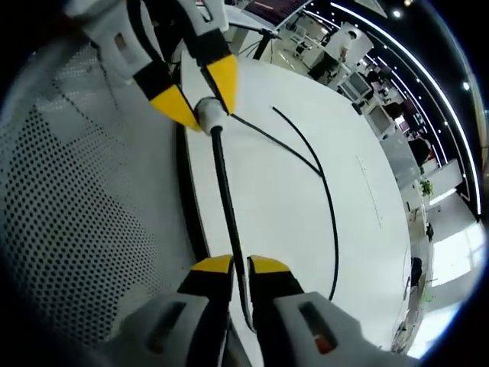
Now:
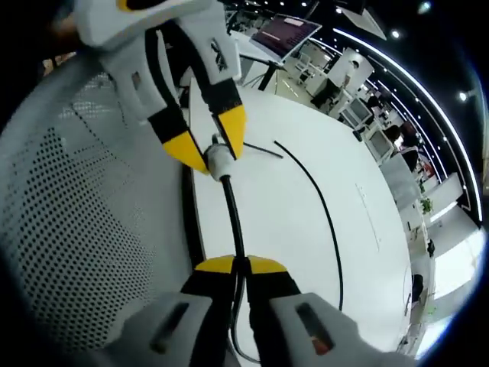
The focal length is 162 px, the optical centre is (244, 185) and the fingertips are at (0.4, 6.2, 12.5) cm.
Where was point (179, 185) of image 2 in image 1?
[175, 171]
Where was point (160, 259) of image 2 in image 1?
[161, 243]
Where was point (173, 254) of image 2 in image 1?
[173, 236]
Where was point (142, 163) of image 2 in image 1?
[136, 145]
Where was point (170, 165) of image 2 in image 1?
[163, 146]
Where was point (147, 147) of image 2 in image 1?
[140, 128]
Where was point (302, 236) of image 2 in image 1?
[301, 212]
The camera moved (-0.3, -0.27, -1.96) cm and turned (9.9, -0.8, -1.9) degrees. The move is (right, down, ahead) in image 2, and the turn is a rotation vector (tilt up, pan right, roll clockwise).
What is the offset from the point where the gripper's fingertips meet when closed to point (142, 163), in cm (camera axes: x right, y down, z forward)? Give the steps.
Same point in image 1: (136, 145)
Lens distortion: too large to triangulate
Depth ~ 24.3 cm
Right of the camera ~ -18.0 cm
Down from the camera ~ -3.9 cm
From the fingertips = (right, down, depth) - fingertips = (-18.0, -3.9, 24.3) - (0.4, 6.2, 12.5) = (-18.4, -10.1, 11.8) cm
Is that point where the fingertips would close? no
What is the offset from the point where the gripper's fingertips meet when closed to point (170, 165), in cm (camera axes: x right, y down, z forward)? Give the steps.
Same point in image 1: (163, 146)
Lens distortion: too large to triangulate
Depth ~ 26.7 cm
Right of the camera ~ -13.4 cm
Down from the camera ~ -3.6 cm
From the fingertips = (right, down, depth) - fingertips = (-13.4, -3.6, 26.7) - (0.4, 6.2, 12.5) = (-13.8, -9.8, 14.2) cm
Is that point where the fingertips would close? no
